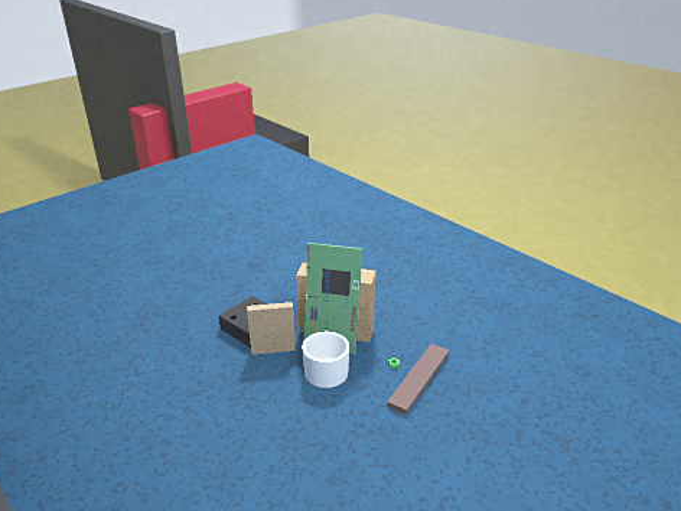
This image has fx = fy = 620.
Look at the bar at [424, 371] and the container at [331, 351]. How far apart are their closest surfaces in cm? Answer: 8.5 cm
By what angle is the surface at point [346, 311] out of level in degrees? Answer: 75°
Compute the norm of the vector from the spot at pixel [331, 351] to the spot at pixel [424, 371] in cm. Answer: 15.8 cm
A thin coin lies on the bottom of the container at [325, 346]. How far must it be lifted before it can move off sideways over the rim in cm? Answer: 5.0 cm
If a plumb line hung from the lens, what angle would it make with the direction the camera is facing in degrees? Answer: 58°
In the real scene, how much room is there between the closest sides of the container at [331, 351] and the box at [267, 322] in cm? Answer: 4.0 cm
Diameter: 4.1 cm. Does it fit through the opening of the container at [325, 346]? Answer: Yes
